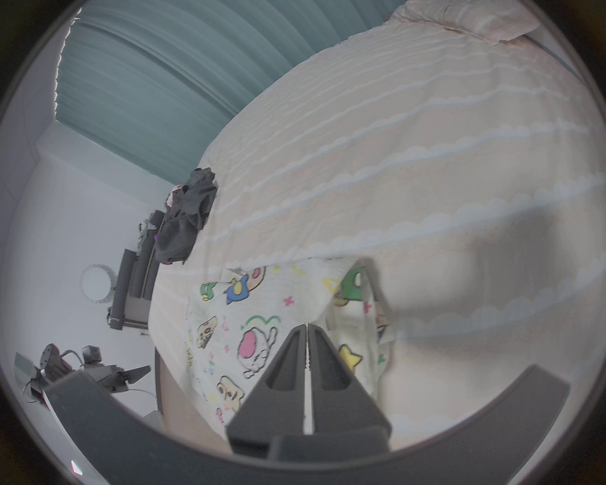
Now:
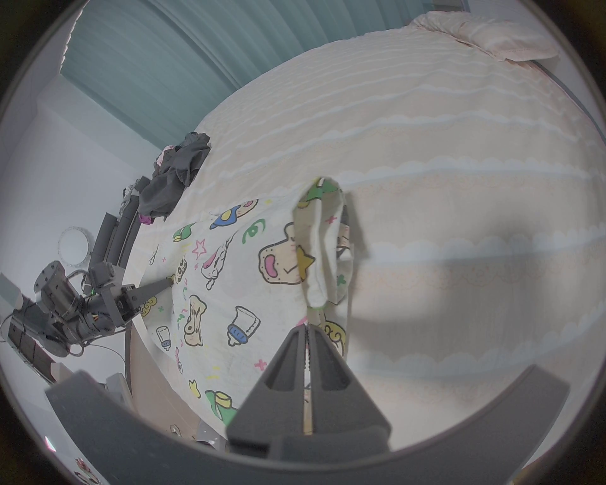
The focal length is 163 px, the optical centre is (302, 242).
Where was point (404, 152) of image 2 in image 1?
[427, 200]
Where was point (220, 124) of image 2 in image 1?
[223, 158]
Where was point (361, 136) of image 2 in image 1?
[375, 180]
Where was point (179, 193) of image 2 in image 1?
[193, 237]
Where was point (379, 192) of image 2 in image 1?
[404, 257]
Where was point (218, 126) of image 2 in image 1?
[222, 160]
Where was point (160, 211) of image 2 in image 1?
[177, 257]
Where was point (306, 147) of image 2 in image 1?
[317, 196]
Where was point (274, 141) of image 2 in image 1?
[281, 186]
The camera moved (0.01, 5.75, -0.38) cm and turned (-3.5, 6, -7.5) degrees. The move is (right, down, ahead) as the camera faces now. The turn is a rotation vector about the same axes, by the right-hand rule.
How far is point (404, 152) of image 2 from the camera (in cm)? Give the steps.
In image 1: (427, 200)
Lens distortion: too large to triangulate
Depth by eye ≈ 12.9 cm
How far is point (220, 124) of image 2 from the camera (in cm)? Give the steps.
In image 1: (223, 158)
Lens distortion: too large to triangulate
Depth by eye ≈ 52.3 cm
